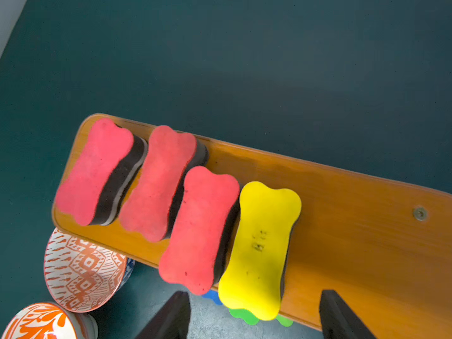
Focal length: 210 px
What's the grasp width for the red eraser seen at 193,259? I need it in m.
The estimated width of the red eraser seen at 193,259 is 0.036 m.
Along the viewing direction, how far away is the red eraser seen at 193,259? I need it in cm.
Seen from the camera, the red eraser seen at 193,259 lies at a depth of 13.2 cm.
